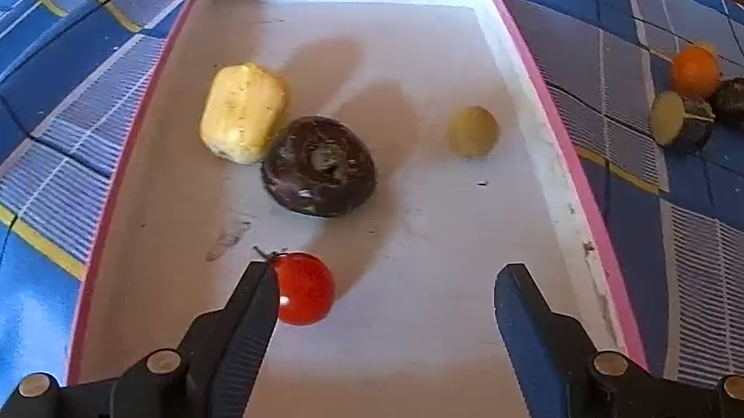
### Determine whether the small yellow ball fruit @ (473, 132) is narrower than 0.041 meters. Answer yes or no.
Yes.

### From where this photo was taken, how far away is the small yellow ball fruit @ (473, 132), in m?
Roughly 0.205 meters.

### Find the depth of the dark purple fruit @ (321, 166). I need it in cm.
Roughly 17.7 centimeters.

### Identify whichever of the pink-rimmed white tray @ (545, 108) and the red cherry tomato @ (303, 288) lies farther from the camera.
The pink-rimmed white tray.

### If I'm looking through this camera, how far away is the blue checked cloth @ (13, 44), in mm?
Roughly 255 millimeters.

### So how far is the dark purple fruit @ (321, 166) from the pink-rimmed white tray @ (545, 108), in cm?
Roughly 10.9 centimeters.

